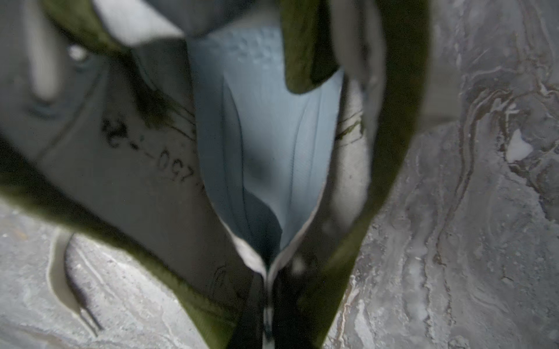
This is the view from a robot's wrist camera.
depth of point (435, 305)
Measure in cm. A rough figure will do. Approx. 16 cm.
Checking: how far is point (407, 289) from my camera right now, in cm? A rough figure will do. Approx. 15 cm.
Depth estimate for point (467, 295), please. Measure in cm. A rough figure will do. Approx. 16 cm.
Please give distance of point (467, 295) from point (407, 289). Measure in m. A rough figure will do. Approx. 0.06 m.
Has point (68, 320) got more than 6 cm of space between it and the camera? Yes.
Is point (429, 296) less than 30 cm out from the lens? Yes.
